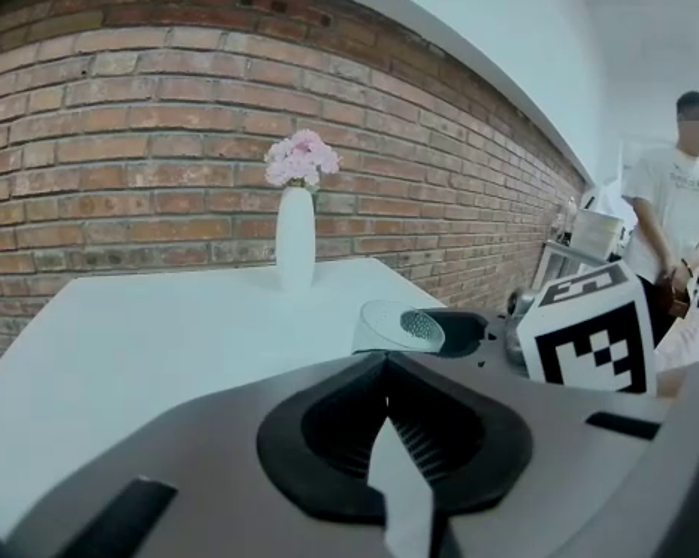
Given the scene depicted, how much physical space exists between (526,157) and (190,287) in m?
1.449

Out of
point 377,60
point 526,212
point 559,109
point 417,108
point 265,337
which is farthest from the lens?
point 526,212

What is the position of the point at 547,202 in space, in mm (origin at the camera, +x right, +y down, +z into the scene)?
(1363, -505, 1136)

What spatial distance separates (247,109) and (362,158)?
0.978ft

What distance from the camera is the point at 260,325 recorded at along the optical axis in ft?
1.167

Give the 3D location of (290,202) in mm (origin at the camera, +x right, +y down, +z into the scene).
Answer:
(-105, -131, 375)

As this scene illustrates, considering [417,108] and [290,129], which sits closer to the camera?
[290,129]

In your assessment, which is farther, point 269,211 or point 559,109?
point 559,109

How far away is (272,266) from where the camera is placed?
0.551 metres

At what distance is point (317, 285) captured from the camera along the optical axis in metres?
0.492

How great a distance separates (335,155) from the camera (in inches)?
15.27

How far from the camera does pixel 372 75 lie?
436 mm

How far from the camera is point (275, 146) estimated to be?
1.157ft

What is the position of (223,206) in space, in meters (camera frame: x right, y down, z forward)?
(-0.279, -0.149, 0.452)

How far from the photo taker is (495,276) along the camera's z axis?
1.097m

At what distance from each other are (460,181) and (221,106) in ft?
2.506

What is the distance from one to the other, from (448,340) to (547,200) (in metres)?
1.668

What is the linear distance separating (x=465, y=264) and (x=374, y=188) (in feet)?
1.943

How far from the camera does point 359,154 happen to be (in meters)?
0.524

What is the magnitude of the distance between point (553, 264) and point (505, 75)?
1.782 m

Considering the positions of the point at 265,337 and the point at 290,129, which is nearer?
the point at 265,337

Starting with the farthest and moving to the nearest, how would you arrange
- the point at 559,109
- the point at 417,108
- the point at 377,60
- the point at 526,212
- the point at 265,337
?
1. the point at 526,212
2. the point at 559,109
3. the point at 417,108
4. the point at 377,60
5. the point at 265,337

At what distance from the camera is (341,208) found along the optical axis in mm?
570
